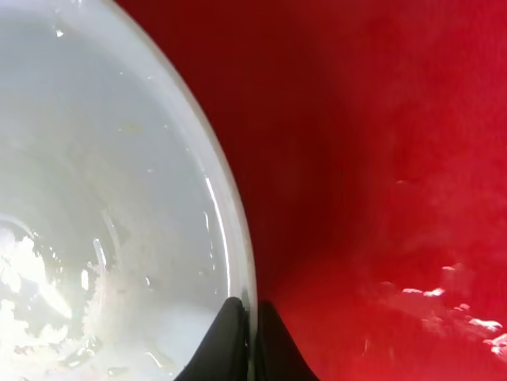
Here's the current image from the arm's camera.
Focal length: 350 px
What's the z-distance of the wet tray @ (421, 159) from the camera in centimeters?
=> Approx. 8.7 cm
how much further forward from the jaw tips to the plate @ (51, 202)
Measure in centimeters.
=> Approx. 3.2 cm
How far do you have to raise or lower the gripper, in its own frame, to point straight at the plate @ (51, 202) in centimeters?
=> 1.9 cm up
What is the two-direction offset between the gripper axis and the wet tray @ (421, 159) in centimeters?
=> 4.4 cm to the right, then 4.2 cm up
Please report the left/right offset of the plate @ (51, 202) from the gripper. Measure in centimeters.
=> 6.7 cm to the left
